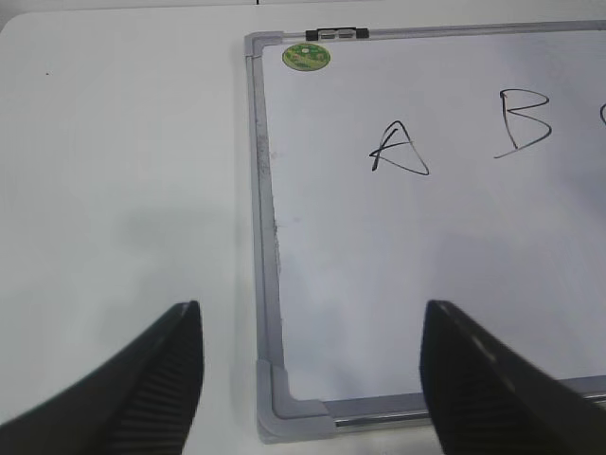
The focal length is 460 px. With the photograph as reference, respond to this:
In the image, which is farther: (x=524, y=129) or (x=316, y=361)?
(x=524, y=129)

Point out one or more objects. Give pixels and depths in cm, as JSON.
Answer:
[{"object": "board", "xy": [285, 398], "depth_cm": 26.2}]

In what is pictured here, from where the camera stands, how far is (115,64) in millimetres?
454

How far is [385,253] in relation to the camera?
0.322 metres

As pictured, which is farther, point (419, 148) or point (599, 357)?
point (419, 148)

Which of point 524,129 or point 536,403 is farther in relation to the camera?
point 524,129

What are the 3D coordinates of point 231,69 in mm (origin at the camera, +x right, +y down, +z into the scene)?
(-69, -137, 450)

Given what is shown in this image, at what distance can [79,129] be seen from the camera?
401 mm

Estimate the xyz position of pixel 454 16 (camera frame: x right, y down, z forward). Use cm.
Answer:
(16.2, -20.8, 50.0)

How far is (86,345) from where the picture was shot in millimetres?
288

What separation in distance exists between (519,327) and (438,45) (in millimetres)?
297

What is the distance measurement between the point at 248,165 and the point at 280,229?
0.233 ft

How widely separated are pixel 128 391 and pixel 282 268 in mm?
238

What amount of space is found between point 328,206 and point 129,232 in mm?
146

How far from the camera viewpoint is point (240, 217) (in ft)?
1.132

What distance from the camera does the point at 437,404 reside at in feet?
0.354

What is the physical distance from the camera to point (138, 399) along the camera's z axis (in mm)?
80

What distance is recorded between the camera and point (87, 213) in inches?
13.69
